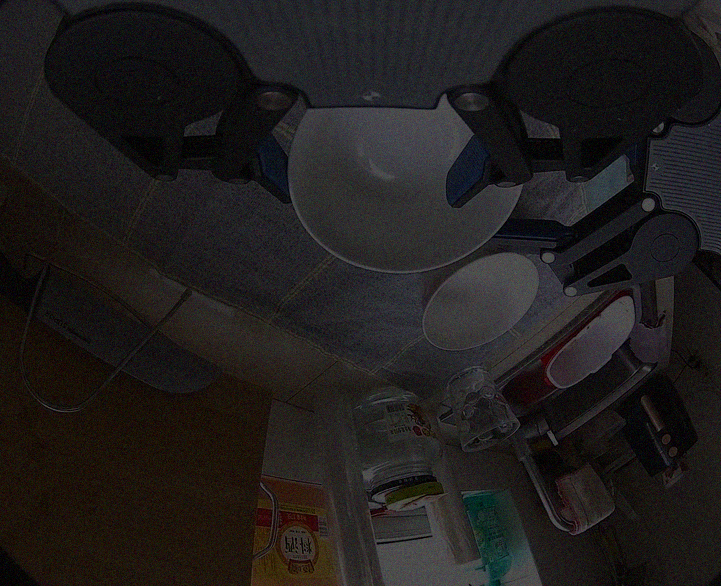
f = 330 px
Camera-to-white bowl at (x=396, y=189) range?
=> 6.0 inches.
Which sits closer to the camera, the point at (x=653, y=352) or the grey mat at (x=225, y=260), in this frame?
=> The grey mat at (x=225, y=260).
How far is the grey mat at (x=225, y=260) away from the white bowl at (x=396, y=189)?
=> 6.6 inches.
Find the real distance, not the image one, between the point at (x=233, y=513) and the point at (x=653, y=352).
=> 36.6 inches.
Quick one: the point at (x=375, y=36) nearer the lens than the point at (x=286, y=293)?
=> Yes.
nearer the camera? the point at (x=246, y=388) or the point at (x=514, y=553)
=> The point at (x=246, y=388).
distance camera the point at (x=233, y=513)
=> 8.5 inches.
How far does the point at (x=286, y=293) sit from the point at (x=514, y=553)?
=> 29.5 inches.
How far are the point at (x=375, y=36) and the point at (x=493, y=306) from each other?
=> 11.9 inches.
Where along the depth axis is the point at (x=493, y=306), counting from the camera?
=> 12.3 inches.
